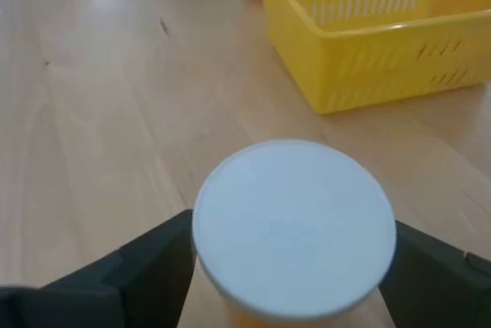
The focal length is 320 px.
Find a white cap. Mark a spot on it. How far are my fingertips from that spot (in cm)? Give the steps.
Where the fingertips would meet: at (284, 230), depth: about 10.9 cm
White cap: at (294, 222), depth: about 7.2 cm
Ahead = object depth - fingertip depth = 7.2 - 10.9 = -3.7 cm
Right of the fingertips: about -0.1 cm
Down from the fingertips: about -0.8 cm
Total distance = sqrt(ahead^2 + right^2 + down^2) = sqrt((-3.7)^2 + (-0.1)^2 + (-0.8)^2) = 3.8 cm
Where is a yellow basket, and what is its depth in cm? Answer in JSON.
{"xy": [372, 52], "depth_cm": 15.0}
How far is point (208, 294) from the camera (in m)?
0.126
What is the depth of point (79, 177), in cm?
16.2
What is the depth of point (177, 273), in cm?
8.5
